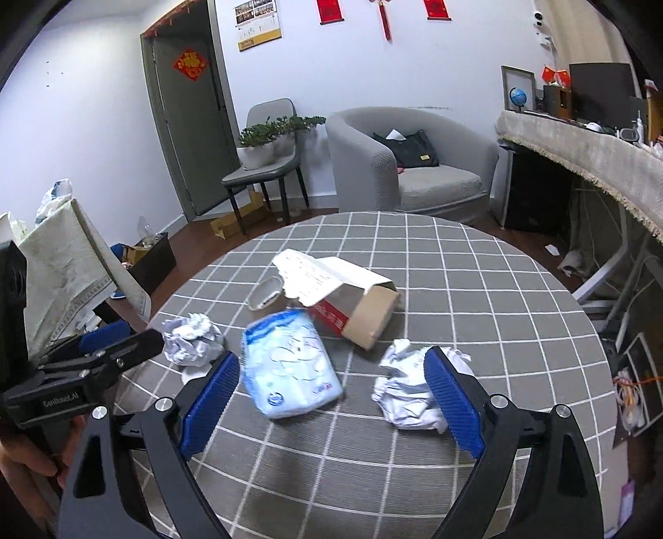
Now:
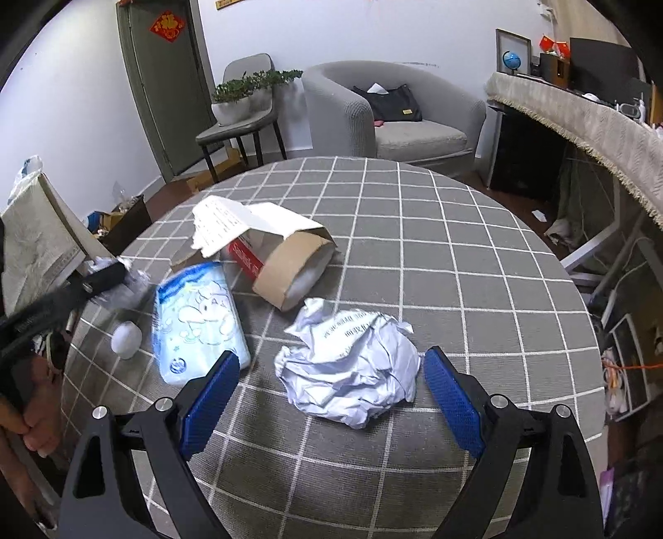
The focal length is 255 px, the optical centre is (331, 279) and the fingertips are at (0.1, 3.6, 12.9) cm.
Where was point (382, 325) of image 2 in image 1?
[454, 354]
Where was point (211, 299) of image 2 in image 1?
[304, 342]
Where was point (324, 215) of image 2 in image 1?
[380, 269]
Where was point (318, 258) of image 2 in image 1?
[391, 306]
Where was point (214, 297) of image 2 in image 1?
[306, 339]
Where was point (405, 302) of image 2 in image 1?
[458, 339]
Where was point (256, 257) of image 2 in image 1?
[333, 305]
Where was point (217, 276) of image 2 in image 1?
[306, 322]
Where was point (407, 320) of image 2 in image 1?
[464, 352]
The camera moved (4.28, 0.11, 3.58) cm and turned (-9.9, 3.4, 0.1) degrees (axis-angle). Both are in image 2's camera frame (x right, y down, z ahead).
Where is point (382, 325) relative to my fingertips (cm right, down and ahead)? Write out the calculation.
Match in image 1: (454, 354)
Lens distortion: too large to triangulate
Depth ~ 11.1 cm
Right of the camera = (x - centre x) * depth / focal length = (382 - 331) * 11.1 / 255 = 2.2 cm
Down from the camera = (y - centre y) * depth / focal length = (325 - 279) * 11.1 / 255 = 2.0 cm
From the fingertips = (right, down, depth) - fingertips = (2.2, 2.0, 11.1) - (0.1, 3.6, 12.9) = (2.1, -1.6, -1.8) cm
Between the fingers? no
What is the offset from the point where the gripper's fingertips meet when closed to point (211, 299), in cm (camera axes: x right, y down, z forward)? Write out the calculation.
Match in image 1: (304, 342)
Lens distortion: too large to triangulate
Depth ~ 14.4 cm
Right of the camera ~ -7.3 cm
Down from the camera ~ 1.2 cm
From the fingertips = (right, down, depth) - fingertips = (-7.3, 1.2, 14.4) - (0.1, 3.6, 12.9) = (-7.4, -2.4, 1.5) cm
Between the fingers? no
